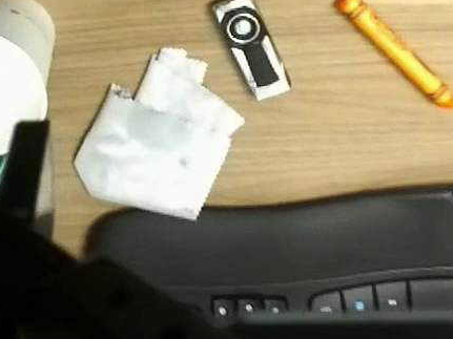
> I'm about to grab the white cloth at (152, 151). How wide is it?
Just about 10.2 centimetres.
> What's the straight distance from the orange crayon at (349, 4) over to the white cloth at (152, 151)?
Looks like 18.4 centimetres.
